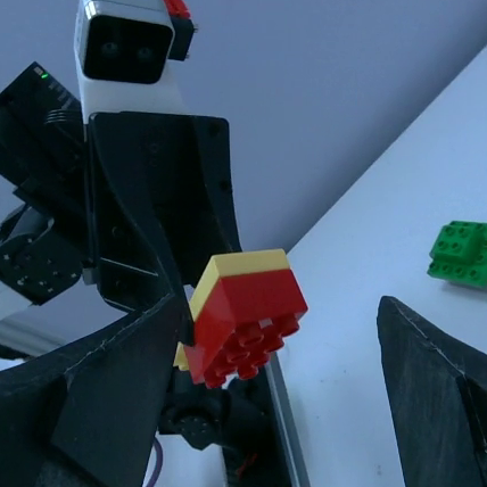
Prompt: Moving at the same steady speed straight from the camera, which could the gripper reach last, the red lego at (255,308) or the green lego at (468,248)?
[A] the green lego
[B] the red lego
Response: [A]

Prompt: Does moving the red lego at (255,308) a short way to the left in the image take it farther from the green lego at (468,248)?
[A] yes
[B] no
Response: [A]

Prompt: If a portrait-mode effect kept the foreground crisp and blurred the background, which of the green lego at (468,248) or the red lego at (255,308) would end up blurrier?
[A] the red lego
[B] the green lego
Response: [B]

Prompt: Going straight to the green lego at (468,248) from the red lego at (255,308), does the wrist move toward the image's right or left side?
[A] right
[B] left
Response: [A]

